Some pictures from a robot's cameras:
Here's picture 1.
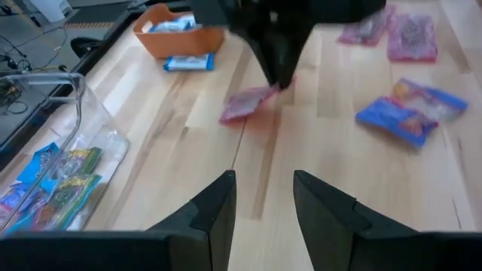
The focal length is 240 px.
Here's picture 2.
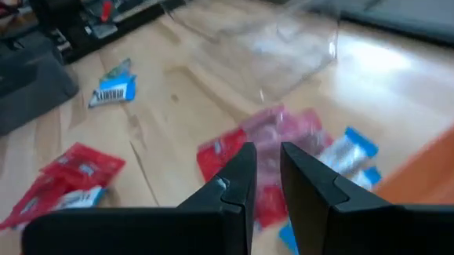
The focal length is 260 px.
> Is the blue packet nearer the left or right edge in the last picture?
left
